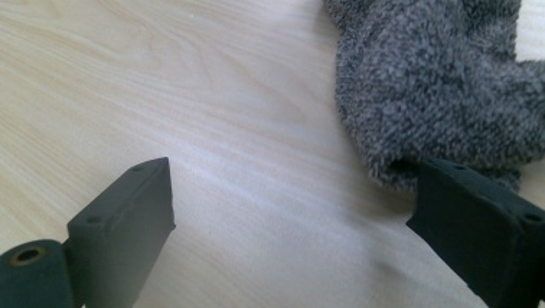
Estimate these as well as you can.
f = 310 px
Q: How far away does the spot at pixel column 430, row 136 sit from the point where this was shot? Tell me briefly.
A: Its depth is about 96 millimetres.
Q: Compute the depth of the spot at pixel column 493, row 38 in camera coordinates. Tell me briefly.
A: Approximately 137 millimetres.
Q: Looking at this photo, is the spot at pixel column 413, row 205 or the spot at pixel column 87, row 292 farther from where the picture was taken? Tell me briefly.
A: It would be the spot at pixel column 413, row 205.
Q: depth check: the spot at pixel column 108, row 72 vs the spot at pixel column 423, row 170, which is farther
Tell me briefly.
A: The spot at pixel column 108, row 72 is farther.
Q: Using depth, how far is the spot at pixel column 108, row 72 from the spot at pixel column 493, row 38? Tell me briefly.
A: Approximately 201 millimetres.
